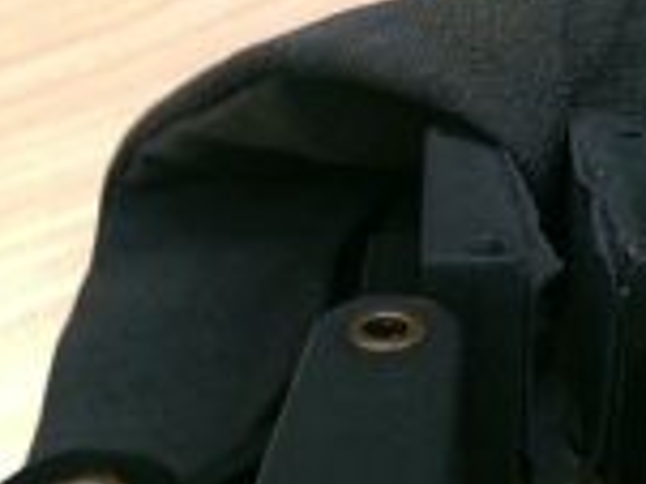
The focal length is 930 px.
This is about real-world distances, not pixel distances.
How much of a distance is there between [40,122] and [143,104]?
0.088 feet

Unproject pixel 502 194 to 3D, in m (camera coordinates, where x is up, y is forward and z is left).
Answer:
(0.005, 0.092, -0.018)

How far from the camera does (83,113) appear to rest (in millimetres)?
249

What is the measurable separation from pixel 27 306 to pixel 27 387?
20 mm

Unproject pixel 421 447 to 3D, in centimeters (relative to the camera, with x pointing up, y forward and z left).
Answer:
(-1.3, 6.2, -0.7)

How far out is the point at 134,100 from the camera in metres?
0.25

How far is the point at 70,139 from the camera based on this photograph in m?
0.24

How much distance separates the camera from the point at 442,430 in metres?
0.06

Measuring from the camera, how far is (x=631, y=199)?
0.09 metres

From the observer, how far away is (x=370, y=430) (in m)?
0.06

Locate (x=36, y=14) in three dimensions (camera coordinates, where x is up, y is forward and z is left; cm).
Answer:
(6.5, 27.2, 8.1)

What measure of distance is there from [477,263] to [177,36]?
0.20 meters

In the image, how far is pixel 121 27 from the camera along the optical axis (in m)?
0.26

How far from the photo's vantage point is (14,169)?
24.3cm

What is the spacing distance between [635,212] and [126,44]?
0.659 ft

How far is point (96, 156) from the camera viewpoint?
24.1 cm
